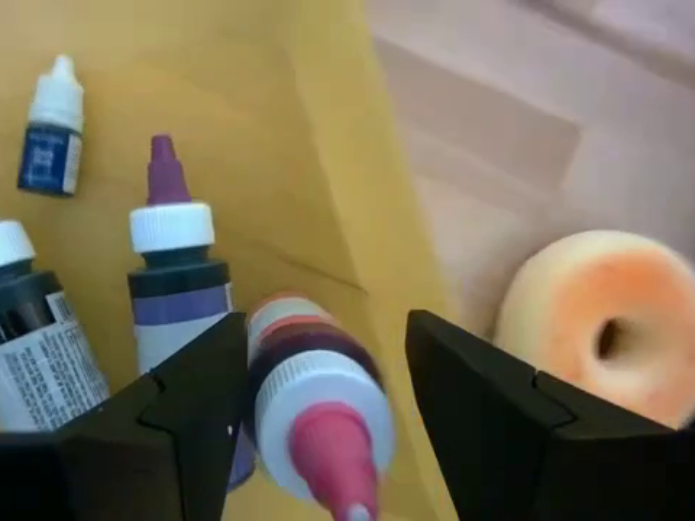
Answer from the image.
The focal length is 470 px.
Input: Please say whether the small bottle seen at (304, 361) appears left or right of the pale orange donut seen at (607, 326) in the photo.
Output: left
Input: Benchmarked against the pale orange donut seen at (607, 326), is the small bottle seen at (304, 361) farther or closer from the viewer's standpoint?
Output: closer
